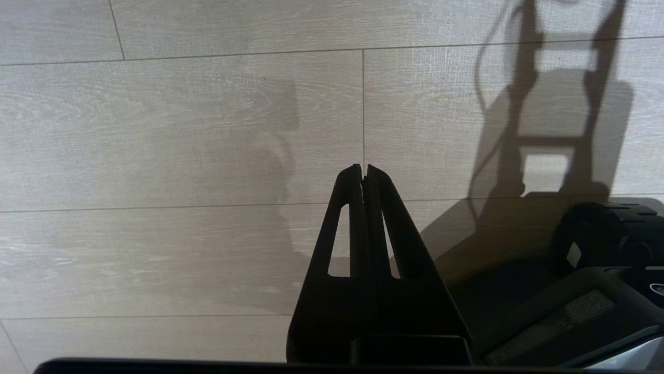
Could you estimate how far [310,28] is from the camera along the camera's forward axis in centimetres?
38.4

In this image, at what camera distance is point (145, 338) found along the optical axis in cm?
57.3

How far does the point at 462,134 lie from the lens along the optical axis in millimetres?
427

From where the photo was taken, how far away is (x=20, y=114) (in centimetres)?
43.2

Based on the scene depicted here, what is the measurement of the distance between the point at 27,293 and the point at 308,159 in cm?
52.2

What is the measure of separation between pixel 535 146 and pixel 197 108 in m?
0.43

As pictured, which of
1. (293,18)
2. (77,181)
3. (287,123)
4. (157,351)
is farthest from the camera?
(157,351)

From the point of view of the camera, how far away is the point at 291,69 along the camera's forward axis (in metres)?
0.40

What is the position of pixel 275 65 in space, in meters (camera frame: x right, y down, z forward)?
(-0.069, -0.147, 0.400)

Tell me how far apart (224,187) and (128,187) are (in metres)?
0.14

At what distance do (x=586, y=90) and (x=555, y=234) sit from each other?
0.20 m

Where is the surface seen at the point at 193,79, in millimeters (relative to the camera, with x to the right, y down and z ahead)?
(-170, -133, 409)

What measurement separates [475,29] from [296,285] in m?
0.42

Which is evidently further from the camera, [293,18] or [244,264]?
[244,264]

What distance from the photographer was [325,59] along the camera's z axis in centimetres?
39.7

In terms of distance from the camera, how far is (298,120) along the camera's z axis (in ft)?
1.39

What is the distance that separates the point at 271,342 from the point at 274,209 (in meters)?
0.25

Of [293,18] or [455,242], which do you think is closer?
[293,18]

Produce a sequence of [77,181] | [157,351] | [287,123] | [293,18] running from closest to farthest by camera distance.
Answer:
[293,18]
[287,123]
[77,181]
[157,351]

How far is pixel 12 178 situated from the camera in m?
0.47

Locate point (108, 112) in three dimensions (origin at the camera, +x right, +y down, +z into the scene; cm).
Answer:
(-28.7, -9.8, 42.7)

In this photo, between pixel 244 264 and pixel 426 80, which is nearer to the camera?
pixel 426 80

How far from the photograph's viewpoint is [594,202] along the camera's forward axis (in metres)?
0.46
